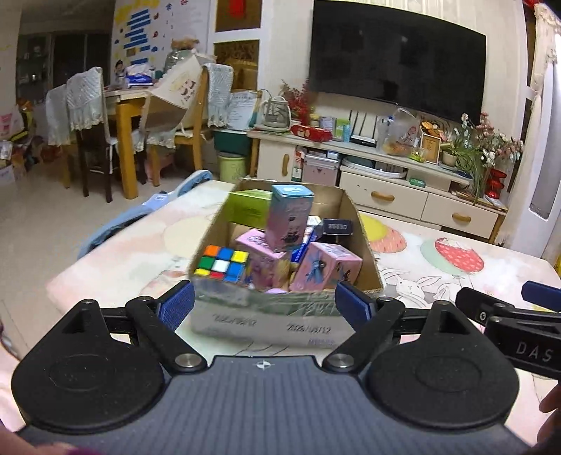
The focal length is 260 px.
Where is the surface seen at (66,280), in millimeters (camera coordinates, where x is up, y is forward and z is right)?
(-100, 337, -338)

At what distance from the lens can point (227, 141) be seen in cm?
162.7

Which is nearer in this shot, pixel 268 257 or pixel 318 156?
pixel 268 257

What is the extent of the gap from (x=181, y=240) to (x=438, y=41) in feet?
5.583

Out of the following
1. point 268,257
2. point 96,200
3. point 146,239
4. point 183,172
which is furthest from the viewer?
point 183,172

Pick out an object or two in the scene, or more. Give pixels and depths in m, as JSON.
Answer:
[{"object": "blue garment", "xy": [140, 216], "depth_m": 0.534}, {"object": "small black box", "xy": [337, 227], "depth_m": 0.371}, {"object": "green box", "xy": [249, 205], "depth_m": 0.418}, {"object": "open cardboard box", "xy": [267, 322], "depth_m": 0.266}, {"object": "bunny-print cloth", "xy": [437, 277], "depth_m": 0.404}]

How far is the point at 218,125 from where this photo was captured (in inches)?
61.26

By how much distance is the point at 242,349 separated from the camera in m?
0.282

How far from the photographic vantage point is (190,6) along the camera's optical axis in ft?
4.885

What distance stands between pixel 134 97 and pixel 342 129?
1253 millimetres

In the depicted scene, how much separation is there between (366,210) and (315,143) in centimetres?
47.2

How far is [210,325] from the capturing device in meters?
0.282

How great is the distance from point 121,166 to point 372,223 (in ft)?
4.911

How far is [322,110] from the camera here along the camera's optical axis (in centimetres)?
154.6

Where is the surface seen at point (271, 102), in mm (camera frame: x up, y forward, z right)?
(720, 1472, 24)

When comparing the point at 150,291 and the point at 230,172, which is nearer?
the point at 150,291

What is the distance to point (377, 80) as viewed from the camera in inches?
50.94

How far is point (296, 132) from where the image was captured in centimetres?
143.5
